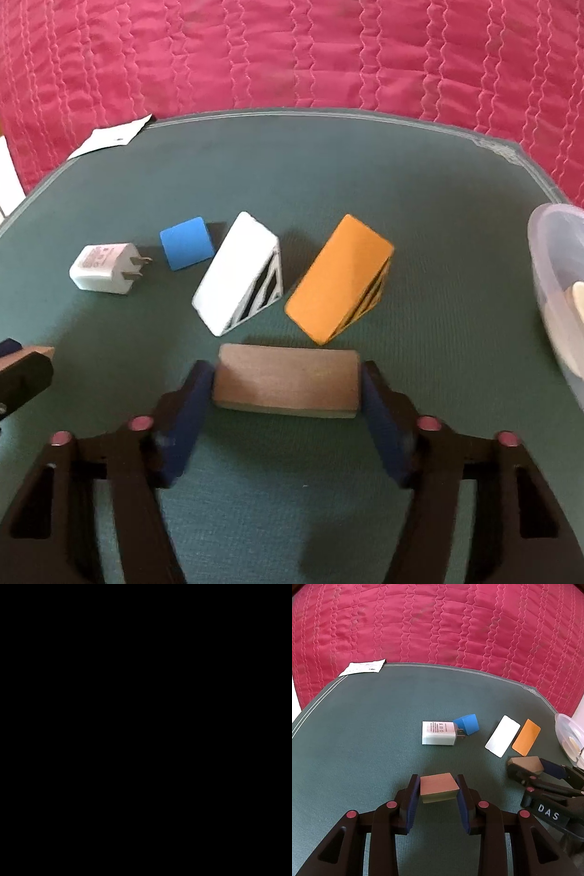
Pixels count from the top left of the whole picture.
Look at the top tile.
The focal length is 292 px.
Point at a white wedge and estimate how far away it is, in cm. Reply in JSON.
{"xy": [234, 272], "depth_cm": 13.8}
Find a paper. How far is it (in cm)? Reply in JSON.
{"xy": [111, 137], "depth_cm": 38.7}
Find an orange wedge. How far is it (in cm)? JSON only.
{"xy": [338, 277], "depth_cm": 13.3}
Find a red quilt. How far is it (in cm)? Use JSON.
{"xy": [282, 39], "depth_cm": 31.4}
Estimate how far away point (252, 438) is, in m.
0.110
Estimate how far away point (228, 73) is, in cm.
36.2
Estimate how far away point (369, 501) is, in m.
0.089
